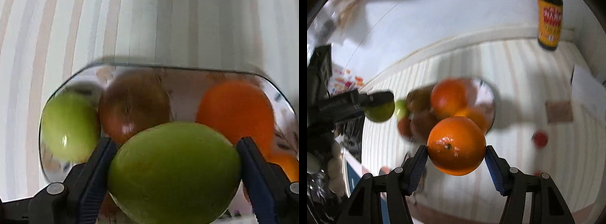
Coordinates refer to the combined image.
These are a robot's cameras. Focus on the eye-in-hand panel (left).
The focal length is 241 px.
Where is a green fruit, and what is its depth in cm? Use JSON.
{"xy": [175, 176], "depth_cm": 8.8}
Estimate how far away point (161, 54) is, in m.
0.267
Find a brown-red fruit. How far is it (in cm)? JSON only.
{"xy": [134, 105], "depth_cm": 18.7}
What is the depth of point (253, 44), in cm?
29.0
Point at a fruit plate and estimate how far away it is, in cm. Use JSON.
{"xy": [286, 107], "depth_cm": 25.2}
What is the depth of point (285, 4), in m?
0.315
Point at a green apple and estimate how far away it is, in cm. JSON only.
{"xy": [69, 125], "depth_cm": 17.7}
